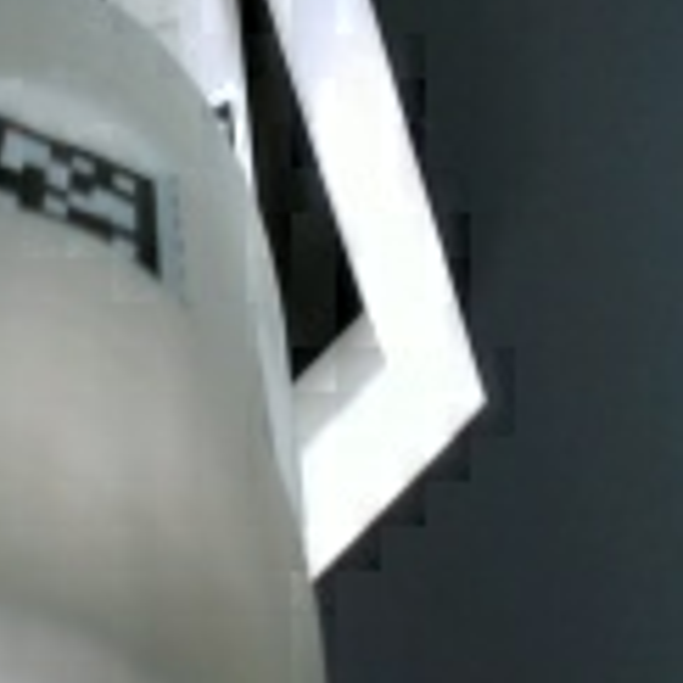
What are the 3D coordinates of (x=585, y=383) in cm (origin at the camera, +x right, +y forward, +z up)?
(7.4, 27.8, -0.7)

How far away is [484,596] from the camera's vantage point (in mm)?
282

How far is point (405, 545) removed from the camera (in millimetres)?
275

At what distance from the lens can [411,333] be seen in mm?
233

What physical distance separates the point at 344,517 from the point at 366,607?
0.04 metres

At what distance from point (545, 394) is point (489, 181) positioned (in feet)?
0.14

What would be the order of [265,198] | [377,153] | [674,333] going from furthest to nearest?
[674,333] → [265,198] → [377,153]

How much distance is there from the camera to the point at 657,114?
26.9 cm

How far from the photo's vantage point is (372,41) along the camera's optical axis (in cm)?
22.0

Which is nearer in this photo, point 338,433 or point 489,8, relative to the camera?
point 338,433

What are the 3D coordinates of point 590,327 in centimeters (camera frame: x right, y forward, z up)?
(7.4, 27.5, 0.2)

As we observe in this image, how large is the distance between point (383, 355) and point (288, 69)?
53 mm

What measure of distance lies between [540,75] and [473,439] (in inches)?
2.48

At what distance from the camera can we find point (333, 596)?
0.27 meters

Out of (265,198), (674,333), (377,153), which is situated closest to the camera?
(377,153)

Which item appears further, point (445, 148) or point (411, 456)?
point (445, 148)

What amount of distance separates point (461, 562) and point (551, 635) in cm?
3.4

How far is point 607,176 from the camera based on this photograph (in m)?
0.27

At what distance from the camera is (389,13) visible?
9.87 inches

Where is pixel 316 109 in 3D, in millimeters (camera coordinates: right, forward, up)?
(-6, 220, 32)

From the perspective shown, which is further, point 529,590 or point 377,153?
point 529,590

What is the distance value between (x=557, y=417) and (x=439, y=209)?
0.175 feet

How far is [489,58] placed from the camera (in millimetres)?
258
